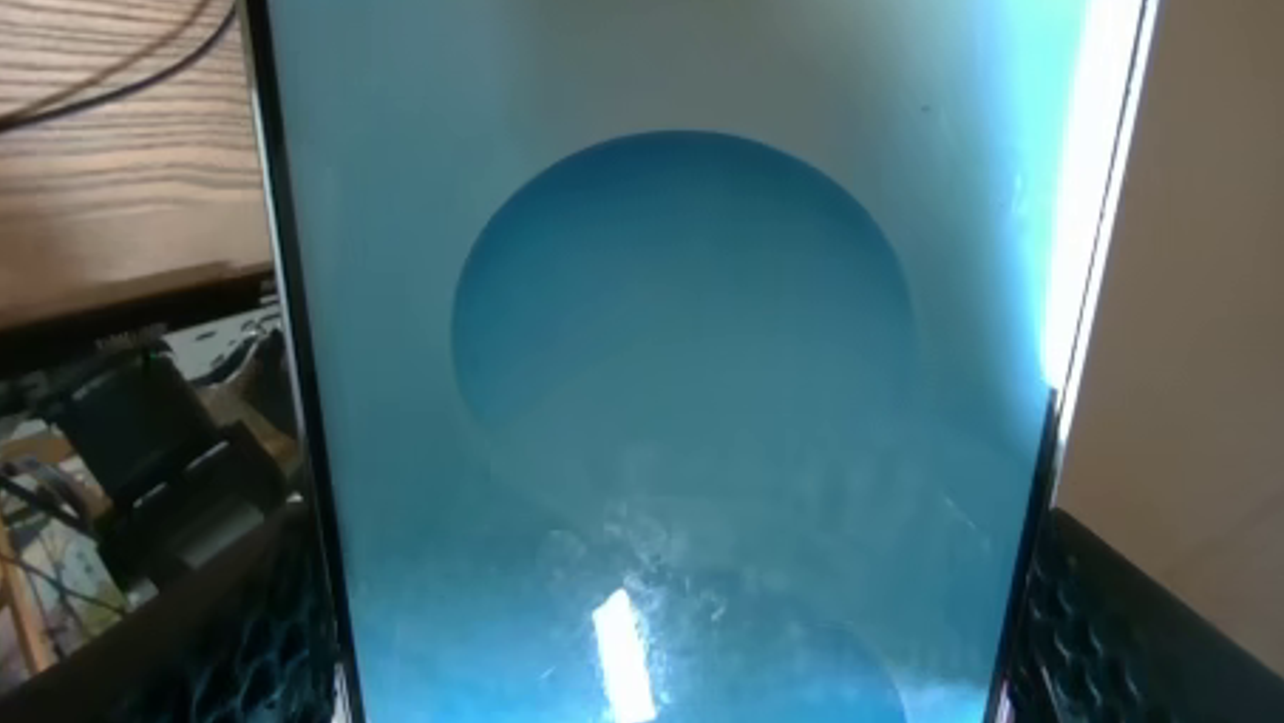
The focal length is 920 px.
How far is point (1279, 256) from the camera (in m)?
0.77
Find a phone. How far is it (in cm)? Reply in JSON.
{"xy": [701, 29], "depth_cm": 7.3}
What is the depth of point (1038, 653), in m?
0.09
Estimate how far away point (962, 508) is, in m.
0.09
